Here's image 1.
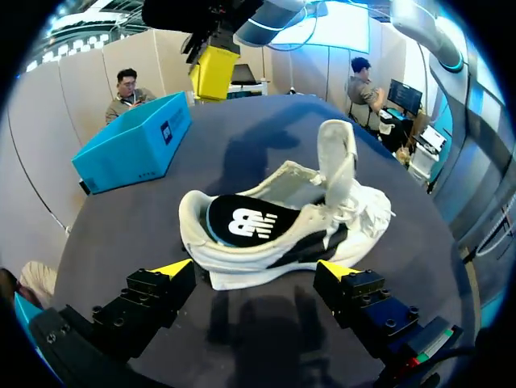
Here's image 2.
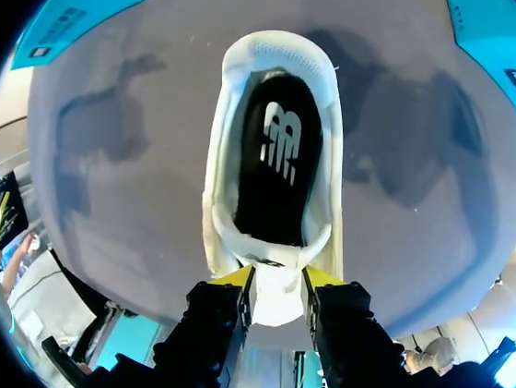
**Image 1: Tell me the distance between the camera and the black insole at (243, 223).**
It's 161 mm away.

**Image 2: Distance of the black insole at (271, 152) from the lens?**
142 mm.

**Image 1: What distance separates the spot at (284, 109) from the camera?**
630 mm or so.

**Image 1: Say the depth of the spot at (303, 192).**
Roughly 188 mm.

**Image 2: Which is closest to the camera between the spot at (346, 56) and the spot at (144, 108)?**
The spot at (346, 56).

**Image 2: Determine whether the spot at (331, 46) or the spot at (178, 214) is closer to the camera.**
The closer one is the spot at (331, 46).

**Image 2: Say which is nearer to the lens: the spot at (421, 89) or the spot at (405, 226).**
The spot at (421, 89), it seems.

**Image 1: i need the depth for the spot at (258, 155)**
I'd say 391 mm.

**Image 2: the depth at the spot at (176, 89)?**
It's about 168 mm away.

